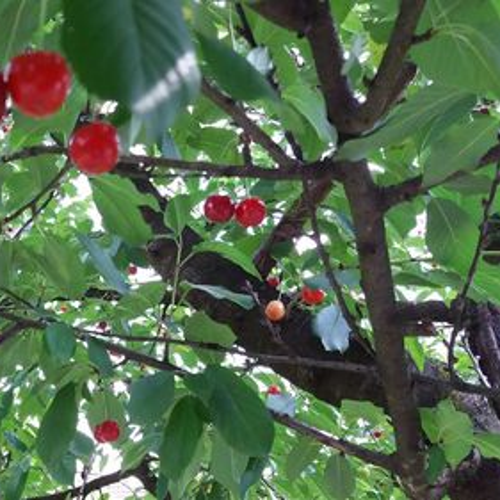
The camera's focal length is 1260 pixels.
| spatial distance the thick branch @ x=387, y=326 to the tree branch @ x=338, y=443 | 22.7 centimetres. |
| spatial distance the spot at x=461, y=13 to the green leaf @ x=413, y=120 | 9.2 centimetres. |
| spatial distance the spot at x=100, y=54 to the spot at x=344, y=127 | 46.5 centimetres. |
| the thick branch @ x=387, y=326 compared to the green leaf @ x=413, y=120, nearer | The green leaf. |
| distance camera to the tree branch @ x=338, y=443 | 137.6 centimetres. |
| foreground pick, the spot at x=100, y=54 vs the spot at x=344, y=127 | The spot at x=100, y=54. |
